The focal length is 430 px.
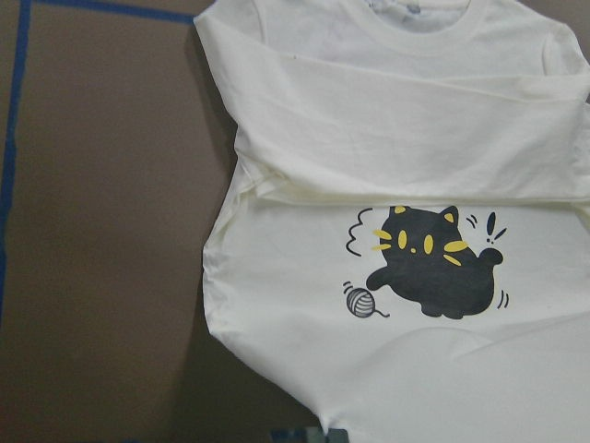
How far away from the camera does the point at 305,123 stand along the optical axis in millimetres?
442

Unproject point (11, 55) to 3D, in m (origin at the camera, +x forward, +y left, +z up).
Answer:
(0.387, 0.258, 0.153)

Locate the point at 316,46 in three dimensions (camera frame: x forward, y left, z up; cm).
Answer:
(45.5, -2.2, 18.8)

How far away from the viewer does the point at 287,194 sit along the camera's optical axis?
42.9 centimetres

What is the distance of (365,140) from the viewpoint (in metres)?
0.454

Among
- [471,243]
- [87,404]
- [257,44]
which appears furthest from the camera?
[471,243]

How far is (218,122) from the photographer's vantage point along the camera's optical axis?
1.399ft

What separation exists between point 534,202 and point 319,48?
0.995ft

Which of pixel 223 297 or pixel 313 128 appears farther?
pixel 313 128

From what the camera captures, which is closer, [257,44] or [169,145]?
[169,145]

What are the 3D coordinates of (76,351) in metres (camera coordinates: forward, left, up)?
(0.373, 0.190, -0.111)

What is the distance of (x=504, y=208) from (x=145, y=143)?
392 millimetres

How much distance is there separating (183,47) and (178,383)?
0.322 metres

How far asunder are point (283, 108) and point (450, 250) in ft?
0.762

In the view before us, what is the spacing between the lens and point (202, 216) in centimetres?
41.2

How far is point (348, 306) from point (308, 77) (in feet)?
0.784

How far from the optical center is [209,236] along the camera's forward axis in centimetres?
41.1

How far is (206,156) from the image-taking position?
0.420 meters

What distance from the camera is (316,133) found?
17.44 inches

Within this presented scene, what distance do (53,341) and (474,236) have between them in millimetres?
427

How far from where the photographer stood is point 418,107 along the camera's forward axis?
0.474 meters

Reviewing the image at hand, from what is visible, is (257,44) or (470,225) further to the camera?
(470,225)

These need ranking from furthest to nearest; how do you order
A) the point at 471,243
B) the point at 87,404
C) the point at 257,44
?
the point at 471,243 → the point at 257,44 → the point at 87,404
